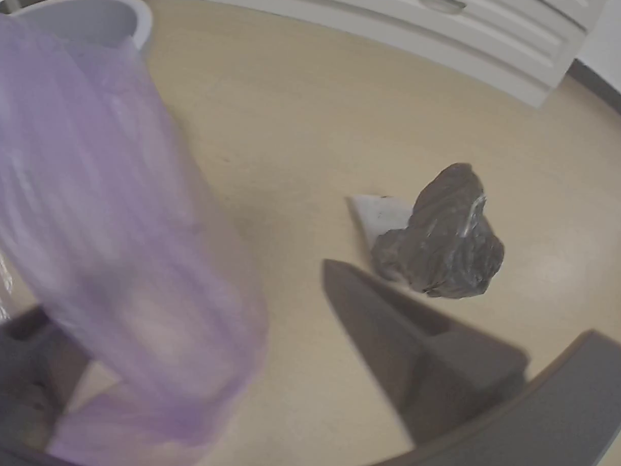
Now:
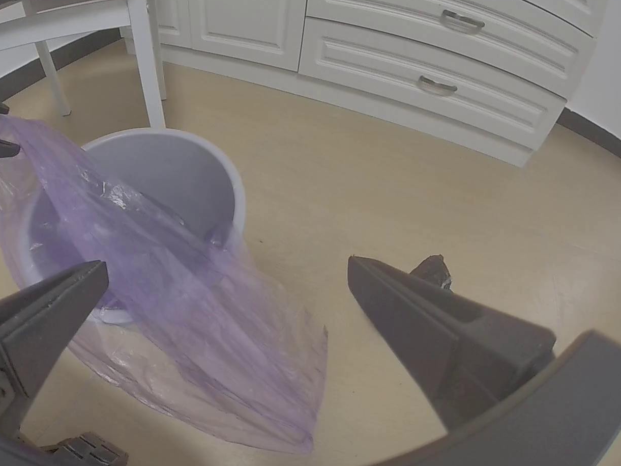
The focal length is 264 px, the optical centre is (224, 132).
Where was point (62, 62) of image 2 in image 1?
[29, 1]
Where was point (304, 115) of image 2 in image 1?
[290, 34]
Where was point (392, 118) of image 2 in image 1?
[392, 40]
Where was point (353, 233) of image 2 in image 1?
[343, 154]
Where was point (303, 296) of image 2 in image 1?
[276, 228]
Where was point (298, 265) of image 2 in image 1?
[271, 189]
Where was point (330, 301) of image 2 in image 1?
[311, 236]
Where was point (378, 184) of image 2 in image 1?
[375, 104]
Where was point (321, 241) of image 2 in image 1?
[303, 161]
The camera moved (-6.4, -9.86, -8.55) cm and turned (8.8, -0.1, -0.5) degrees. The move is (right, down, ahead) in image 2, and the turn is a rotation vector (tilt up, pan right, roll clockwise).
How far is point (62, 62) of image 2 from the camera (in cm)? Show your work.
Match in image 1: (29, 1)
Lens distortion: too large to triangulate
Depth ≈ 107.8 cm
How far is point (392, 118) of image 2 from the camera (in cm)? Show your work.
Match in image 1: (392, 40)
Lens distortion: too large to triangulate
Depth ≈ 72.1 cm
